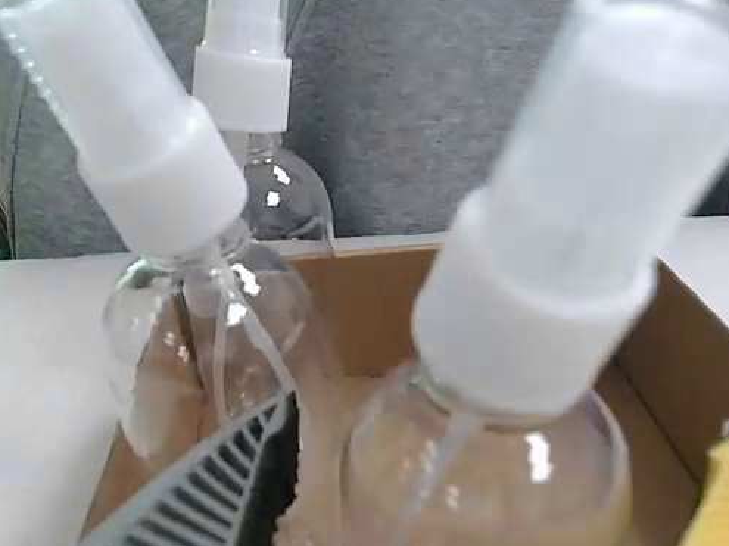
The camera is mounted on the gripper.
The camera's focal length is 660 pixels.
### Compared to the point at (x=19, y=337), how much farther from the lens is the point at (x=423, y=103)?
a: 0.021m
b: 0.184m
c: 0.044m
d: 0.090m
c

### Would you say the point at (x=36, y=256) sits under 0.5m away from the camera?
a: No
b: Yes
b

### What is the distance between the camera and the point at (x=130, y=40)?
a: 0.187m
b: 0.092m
b

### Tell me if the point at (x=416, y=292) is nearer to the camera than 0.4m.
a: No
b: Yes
b

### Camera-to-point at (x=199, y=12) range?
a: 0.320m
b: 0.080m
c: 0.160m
a

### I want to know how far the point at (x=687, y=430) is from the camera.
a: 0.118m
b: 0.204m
b

